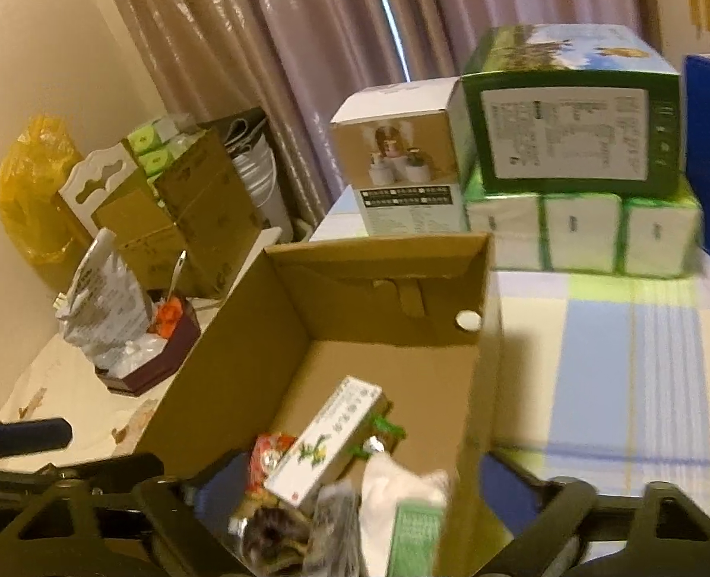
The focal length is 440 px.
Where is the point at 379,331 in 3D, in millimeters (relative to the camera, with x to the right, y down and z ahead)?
(24, 43, 440)

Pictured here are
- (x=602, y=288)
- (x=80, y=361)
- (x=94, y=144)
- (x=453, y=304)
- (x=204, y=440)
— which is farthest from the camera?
(x=94, y=144)

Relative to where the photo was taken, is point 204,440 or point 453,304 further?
point 453,304

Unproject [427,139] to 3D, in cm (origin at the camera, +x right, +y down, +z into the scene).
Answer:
(7.5, -16.0, 45.2)

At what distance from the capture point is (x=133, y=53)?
155.8 centimetres

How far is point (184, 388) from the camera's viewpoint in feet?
1.039

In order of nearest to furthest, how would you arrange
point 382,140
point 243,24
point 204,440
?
point 204,440, point 382,140, point 243,24

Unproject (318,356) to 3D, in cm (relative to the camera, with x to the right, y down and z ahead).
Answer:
(-3.9, 7.2, 46.8)

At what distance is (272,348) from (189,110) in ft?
5.456

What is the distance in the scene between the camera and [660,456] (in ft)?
0.892

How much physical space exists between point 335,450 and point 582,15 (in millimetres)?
1399

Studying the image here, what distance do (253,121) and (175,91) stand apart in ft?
1.674

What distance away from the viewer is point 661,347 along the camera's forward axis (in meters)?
0.344

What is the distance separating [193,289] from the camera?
1.192 m

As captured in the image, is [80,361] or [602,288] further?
[80,361]

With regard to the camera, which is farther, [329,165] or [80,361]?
[329,165]

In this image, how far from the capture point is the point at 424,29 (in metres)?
1.218

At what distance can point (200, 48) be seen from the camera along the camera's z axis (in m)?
1.513

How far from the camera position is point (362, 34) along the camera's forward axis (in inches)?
51.32

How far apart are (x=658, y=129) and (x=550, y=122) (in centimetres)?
10.3

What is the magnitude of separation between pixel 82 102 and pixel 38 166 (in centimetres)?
49.6

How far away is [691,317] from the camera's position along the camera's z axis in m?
0.354

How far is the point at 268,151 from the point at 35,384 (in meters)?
1.141
